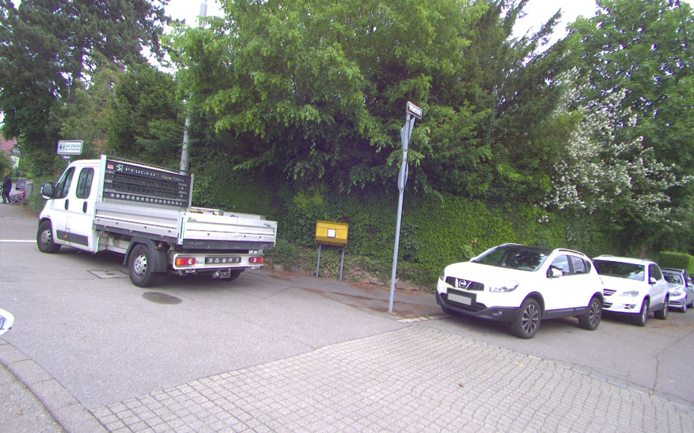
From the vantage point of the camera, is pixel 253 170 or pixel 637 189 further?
pixel 637 189

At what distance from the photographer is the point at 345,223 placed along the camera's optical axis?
9.26 metres

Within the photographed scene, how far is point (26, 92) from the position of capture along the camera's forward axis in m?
16.5

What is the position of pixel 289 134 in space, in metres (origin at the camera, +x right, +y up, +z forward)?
(-1.47, 2.20, 8.83)

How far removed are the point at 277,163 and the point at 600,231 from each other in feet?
36.4

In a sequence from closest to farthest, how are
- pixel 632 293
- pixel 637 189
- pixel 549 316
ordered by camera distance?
pixel 549 316 → pixel 632 293 → pixel 637 189

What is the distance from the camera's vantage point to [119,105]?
11.8 metres

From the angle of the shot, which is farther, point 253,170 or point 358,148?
point 253,170

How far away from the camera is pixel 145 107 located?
35.7 ft

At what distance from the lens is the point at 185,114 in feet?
32.8

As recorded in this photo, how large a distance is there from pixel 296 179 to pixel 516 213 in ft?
20.7

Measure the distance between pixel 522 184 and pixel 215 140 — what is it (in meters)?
8.50

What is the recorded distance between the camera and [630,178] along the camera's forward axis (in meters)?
10.6

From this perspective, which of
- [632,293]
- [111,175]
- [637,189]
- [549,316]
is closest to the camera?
[549,316]

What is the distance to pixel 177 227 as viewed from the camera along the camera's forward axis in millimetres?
5536

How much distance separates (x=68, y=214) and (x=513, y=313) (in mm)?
9028

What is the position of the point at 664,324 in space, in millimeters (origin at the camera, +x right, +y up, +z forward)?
(8482, -2546, 9572)

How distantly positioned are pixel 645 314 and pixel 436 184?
606 cm

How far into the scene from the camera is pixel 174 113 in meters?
11.4

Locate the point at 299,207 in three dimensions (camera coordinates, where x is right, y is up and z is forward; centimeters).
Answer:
(-134, 49, 973)

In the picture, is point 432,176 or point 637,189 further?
point 637,189

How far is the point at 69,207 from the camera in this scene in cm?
757

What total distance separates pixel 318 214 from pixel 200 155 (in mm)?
4070
